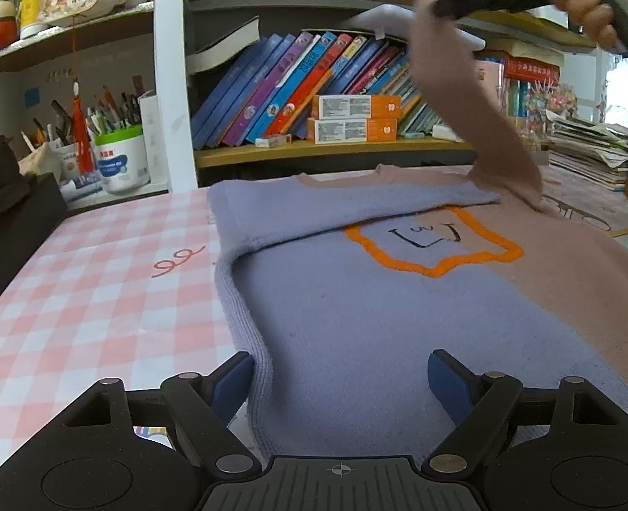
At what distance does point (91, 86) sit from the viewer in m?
0.610

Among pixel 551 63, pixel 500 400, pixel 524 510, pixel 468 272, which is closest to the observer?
pixel 524 510

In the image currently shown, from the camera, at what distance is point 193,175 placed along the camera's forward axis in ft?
1.650

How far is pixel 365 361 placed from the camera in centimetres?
18.2

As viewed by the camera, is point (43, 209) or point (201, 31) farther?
point (201, 31)

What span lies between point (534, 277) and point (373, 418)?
183mm

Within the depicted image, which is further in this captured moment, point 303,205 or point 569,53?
point 569,53

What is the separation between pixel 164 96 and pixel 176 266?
28.5cm

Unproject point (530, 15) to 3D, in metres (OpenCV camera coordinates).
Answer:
(0.425, -0.499, 0.523)

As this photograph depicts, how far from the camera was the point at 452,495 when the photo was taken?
0.048m

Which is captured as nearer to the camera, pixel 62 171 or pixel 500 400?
pixel 500 400

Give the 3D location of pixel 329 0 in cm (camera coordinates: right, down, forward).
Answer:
(1.8, -46.5, 54.4)

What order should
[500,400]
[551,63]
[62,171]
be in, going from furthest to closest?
[551,63] > [62,171] > [500,400]

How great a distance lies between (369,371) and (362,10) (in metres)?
0.671

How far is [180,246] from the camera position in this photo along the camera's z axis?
335 mm

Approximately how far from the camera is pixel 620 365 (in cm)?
14.8

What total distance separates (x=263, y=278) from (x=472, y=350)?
0.495 ft

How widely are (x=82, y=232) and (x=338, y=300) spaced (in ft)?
1.161

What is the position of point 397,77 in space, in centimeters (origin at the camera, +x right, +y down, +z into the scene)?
(14.8, -32.9, 60.1)

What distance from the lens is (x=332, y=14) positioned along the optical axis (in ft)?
1.912

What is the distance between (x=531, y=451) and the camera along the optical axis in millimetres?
54

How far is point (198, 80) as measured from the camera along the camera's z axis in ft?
1.762

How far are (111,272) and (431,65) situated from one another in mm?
366
